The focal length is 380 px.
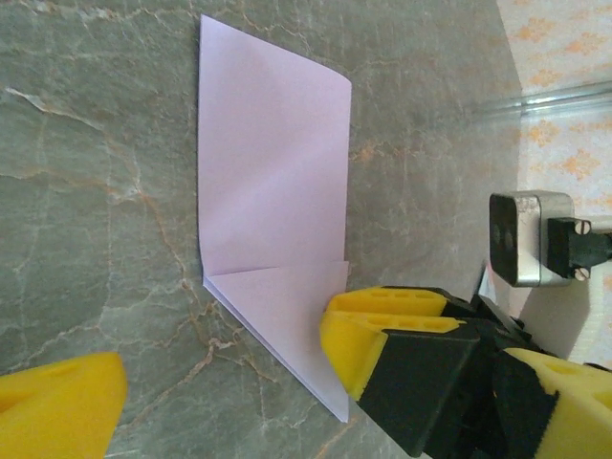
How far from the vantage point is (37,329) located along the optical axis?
10.0 centimetres

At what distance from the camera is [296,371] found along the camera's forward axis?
189mm

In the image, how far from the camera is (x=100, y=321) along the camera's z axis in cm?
11.3

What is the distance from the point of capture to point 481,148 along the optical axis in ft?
1.56

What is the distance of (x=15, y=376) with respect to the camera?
7.9 cm

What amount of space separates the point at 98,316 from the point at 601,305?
0.18 metres

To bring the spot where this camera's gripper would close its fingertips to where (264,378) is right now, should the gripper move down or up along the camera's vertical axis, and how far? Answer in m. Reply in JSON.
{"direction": "down", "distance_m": 0.032}

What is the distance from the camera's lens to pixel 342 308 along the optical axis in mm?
203

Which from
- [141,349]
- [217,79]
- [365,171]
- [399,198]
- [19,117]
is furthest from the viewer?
[399,198]

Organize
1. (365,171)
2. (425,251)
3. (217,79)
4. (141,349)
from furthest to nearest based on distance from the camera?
(425,251), (365,171), (217,79), (141,349)

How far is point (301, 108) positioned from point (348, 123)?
0.147 feet

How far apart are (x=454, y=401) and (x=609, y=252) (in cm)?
8.6

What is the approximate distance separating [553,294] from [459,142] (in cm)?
26.5

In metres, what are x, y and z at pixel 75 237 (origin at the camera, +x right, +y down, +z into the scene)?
(-0.065, 0.002, 0.107)

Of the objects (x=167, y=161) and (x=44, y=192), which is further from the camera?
(x=167, y=161)

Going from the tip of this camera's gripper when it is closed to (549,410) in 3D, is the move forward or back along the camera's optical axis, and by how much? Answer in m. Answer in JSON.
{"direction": "back", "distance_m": 0.021}

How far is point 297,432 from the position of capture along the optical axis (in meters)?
0.19

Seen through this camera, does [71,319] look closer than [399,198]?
Yes

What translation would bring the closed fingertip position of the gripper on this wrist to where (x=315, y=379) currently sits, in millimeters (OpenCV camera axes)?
(6, 45, 107)

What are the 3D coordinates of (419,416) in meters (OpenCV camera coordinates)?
(0.050, 0.078, 0.157)

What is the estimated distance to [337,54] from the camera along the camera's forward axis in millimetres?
211

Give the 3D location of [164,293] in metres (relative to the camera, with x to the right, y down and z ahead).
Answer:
(-0.047, 0.022, 0.130)

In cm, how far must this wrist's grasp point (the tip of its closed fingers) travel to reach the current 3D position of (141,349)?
6.2

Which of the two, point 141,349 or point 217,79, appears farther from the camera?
point 217,79

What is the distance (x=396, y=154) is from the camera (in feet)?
0.90

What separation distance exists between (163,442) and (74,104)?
114mm

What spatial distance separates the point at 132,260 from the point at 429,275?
0.28 m
